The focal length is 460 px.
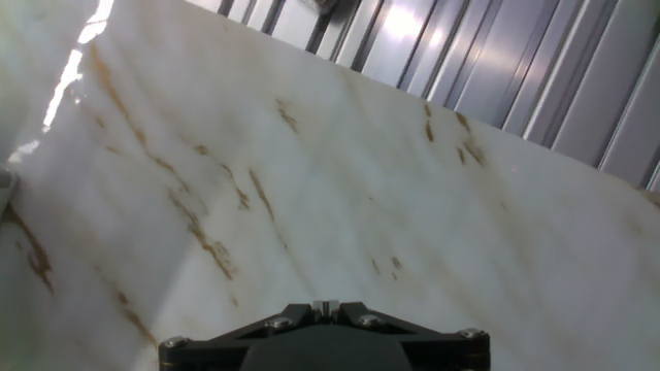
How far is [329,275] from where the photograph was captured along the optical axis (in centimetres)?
38.0

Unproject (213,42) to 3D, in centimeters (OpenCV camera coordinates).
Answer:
(-9.9, -11.5, 38.8)

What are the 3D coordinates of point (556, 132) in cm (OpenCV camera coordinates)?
(17.4, -3.8, 36.5)

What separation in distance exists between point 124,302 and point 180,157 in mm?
133

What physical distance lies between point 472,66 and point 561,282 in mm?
183

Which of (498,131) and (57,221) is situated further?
(57,221)

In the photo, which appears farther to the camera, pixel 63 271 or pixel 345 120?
pixel 63 271

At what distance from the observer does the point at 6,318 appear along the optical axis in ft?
1.338

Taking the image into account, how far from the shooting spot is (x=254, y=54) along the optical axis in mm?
385

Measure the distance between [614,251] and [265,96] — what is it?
11.79 inches

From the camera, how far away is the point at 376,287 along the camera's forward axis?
377 millimetres

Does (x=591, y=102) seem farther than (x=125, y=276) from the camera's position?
No

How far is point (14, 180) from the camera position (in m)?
0.403

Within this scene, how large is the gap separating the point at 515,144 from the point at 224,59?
0.803 feet

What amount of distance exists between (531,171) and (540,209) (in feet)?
0.100

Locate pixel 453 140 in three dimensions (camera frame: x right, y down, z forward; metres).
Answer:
(0.095, -0.032, 0.370)

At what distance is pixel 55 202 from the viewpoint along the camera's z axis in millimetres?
403

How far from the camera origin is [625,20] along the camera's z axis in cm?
36.0

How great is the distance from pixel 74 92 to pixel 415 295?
1.092 ft

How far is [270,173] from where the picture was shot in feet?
1.261

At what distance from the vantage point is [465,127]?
369 millimetres
